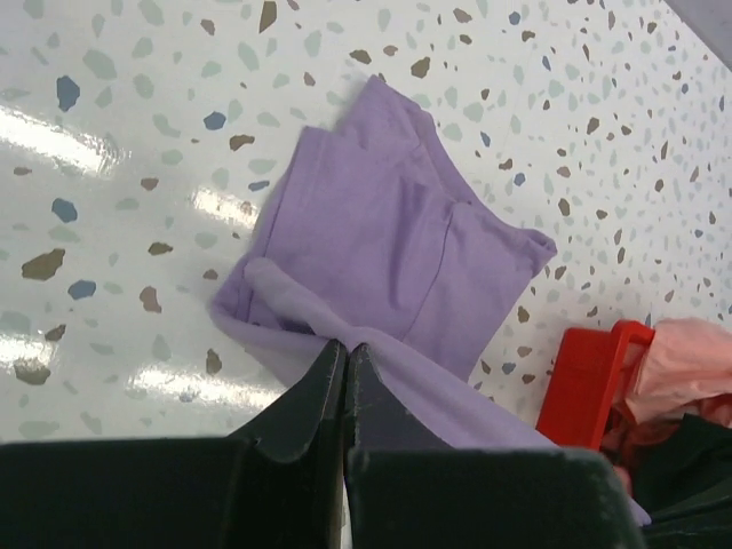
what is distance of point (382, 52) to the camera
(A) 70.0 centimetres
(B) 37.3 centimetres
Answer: (B)
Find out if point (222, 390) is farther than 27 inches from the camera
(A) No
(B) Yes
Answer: (A)
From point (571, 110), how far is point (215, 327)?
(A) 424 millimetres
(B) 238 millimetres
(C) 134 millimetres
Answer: (A)
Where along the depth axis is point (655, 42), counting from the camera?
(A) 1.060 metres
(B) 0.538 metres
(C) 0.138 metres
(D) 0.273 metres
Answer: (B)
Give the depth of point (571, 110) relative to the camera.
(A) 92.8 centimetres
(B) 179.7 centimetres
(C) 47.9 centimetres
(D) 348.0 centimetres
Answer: (C)
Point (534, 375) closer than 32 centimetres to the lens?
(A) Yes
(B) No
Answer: (B)
